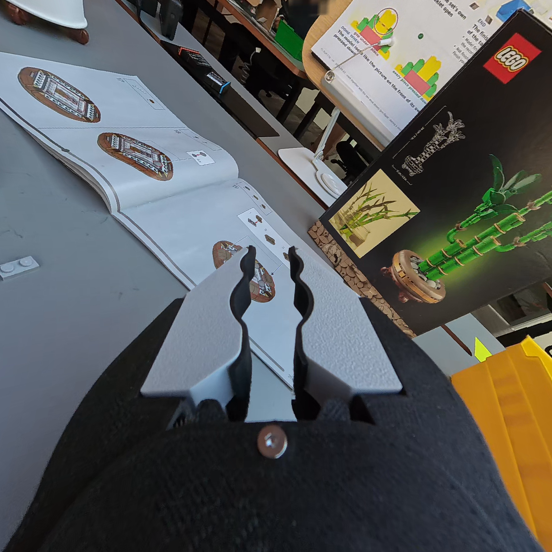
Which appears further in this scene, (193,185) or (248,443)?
(193,185)

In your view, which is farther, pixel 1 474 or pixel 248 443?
pixel 1 474

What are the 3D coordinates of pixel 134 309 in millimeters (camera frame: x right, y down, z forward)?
(-93, 21, 161)

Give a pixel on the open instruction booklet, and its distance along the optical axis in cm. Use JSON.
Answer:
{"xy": [160, 198], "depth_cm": 22.4}

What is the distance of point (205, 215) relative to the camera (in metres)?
0.25

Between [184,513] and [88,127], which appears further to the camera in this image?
[88,127]

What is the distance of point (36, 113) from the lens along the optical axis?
0.20 metres

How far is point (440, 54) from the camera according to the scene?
317 millimetres

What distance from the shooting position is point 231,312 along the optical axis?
8.8 centimetres

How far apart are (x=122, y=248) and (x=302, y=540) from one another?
19.3 cm

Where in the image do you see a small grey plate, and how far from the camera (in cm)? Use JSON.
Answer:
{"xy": [16, 267], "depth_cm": 13.7}

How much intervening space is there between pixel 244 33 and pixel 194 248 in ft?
6.54

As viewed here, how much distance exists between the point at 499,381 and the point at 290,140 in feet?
1.76

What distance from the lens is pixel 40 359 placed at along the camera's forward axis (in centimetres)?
12.4

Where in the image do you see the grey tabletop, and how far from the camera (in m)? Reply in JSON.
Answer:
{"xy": [61, 294], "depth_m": 0.143}

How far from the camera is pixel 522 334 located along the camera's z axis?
1.85 meters

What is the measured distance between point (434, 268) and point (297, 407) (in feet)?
0.67

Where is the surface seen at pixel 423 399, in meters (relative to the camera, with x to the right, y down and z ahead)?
(0.036, 0.030, 0.062)

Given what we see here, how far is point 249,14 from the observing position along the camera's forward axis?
1.60m

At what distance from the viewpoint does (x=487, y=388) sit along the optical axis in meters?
0.29
